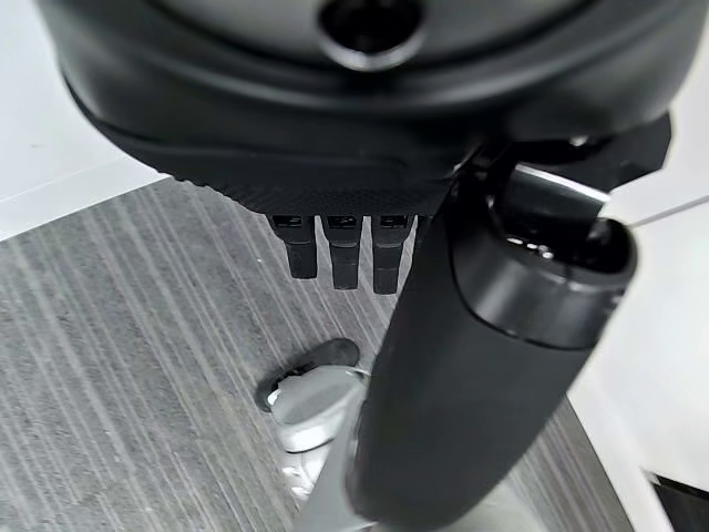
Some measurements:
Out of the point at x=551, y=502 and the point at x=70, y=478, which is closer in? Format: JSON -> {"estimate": "point at x=70, y=478"}
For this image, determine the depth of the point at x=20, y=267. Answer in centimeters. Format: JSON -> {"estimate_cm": 45.8}
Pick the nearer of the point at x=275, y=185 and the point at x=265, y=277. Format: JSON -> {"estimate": "point at x=275, y=185"}
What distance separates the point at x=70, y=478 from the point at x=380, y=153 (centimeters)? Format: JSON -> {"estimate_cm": 64.2}
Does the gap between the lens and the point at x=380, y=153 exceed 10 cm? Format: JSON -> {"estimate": false}
